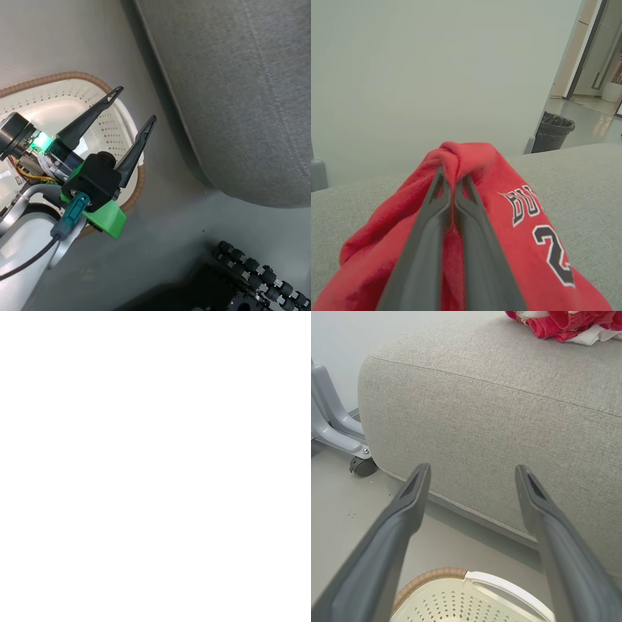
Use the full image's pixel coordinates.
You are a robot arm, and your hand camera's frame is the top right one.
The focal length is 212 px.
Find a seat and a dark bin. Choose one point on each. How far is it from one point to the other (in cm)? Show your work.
Seat: at (621, 207), depth ≈ 36.0 cm
Dark bin: at (553, 130), depth ≈ 105.5 cm
Gap across the image ≈ 32.0 cm
Depth gap = 105.5 − 36.0 = 69.5 cm
Straight-line distance = √(gap across the image² + depth gap²) = √(32.0² + 69.5²) = 76.5 cm
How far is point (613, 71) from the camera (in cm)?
376.7
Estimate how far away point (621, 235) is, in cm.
29.9
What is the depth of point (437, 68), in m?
0.644
